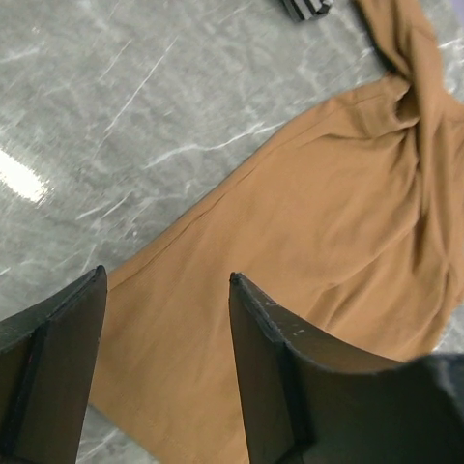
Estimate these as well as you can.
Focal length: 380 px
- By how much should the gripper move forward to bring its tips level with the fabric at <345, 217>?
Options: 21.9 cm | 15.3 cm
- 15.3 cm
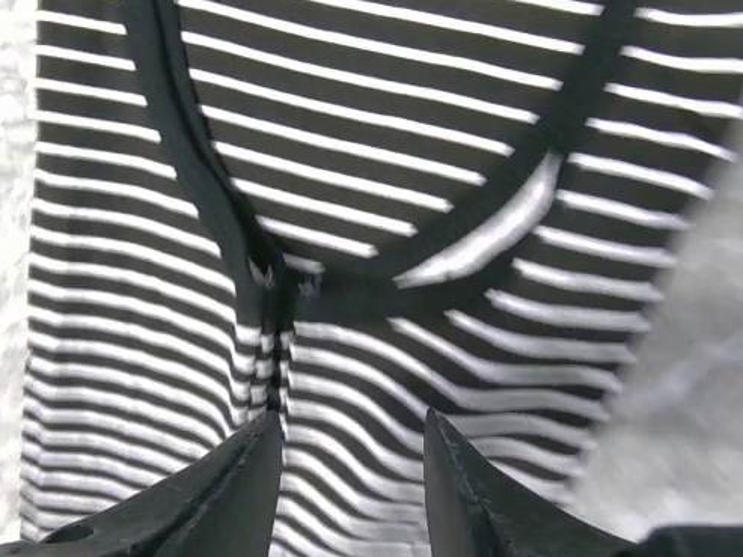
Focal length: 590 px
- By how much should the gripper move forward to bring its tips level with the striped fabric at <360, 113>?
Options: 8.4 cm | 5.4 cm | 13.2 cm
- 8.4 cm
